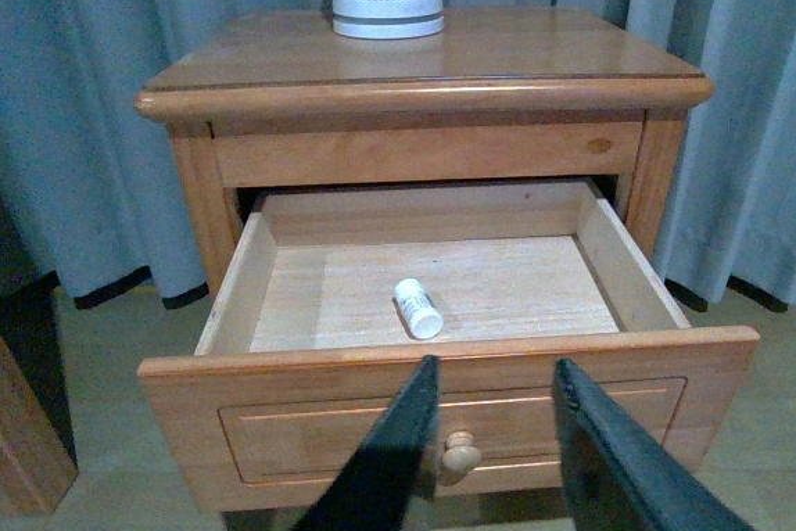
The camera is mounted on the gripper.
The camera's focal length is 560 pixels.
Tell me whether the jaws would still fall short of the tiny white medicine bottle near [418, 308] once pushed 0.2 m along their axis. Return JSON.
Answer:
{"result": true}
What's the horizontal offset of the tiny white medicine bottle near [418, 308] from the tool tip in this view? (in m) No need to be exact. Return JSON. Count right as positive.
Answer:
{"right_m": -0.03}
